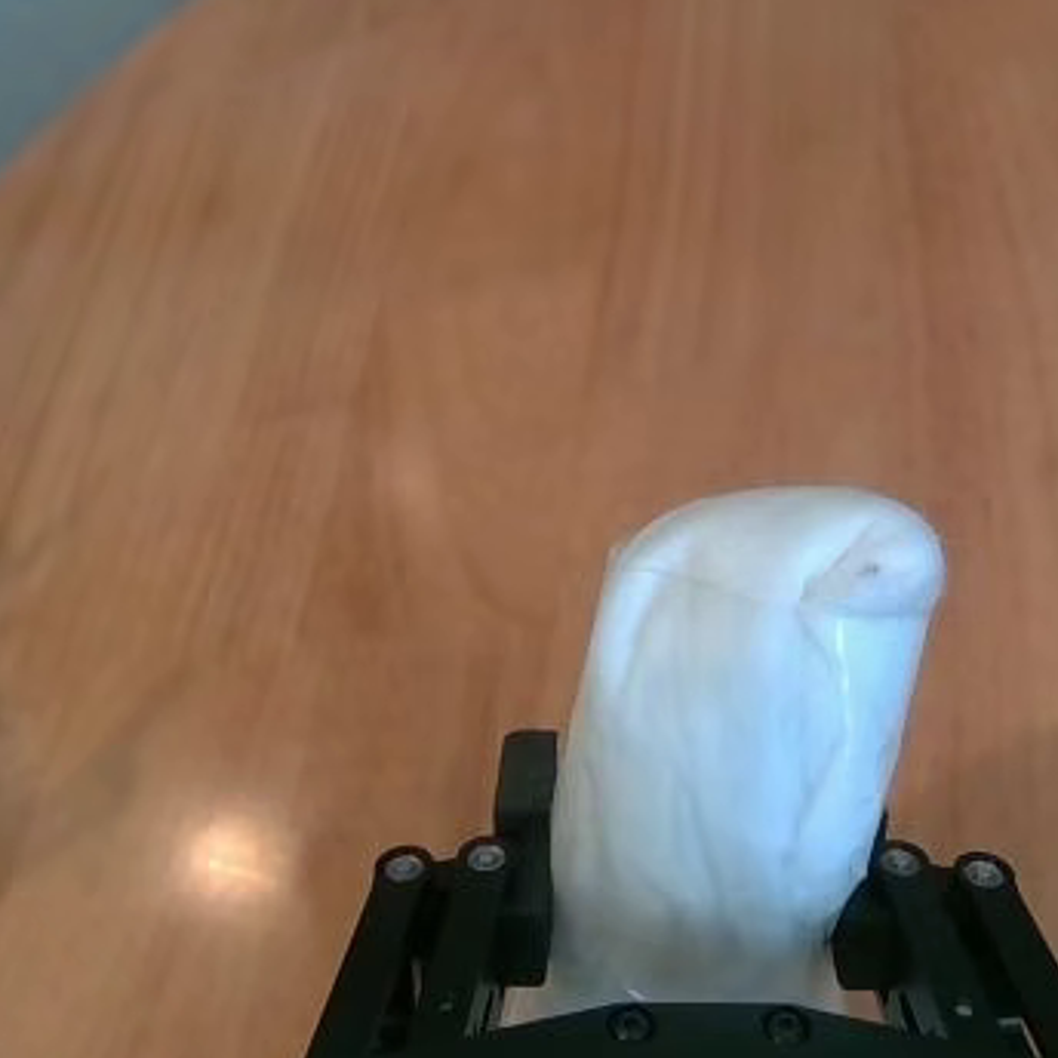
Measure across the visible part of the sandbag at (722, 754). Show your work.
Actual size: about 3.8 cm
Opposite edges: (570, 718), (890, 794)
Apparent size = sqrt((890 - 570)^2 + (794 - 718)^2) = 329 px
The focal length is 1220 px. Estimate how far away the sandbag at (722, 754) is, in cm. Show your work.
Depth = focal length * actual size / apparent size = 1220 * 3.8 / 329 = 14.1 cm
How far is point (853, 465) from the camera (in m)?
0.267
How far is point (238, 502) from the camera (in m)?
0.349
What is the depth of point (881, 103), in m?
0.318
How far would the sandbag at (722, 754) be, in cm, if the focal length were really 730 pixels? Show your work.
Depth = focal length * actual size / apparent size = 730 * 3.8 / 329 = 8.4 cm
